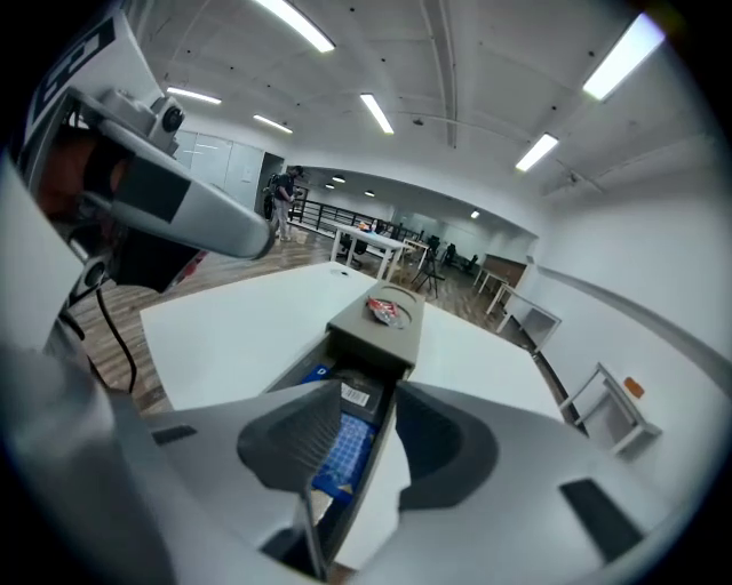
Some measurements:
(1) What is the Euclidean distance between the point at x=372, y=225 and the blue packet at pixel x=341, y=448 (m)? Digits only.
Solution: 2.54
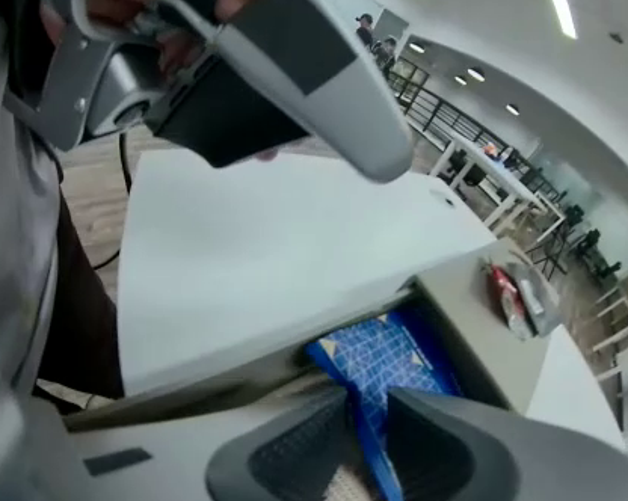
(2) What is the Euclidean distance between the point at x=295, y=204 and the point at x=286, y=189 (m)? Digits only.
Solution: 0.03
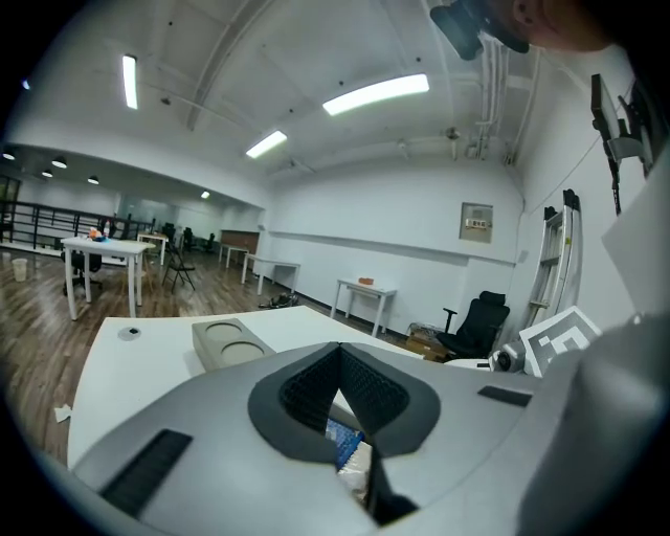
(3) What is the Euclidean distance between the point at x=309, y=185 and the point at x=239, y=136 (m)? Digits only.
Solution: 2.04
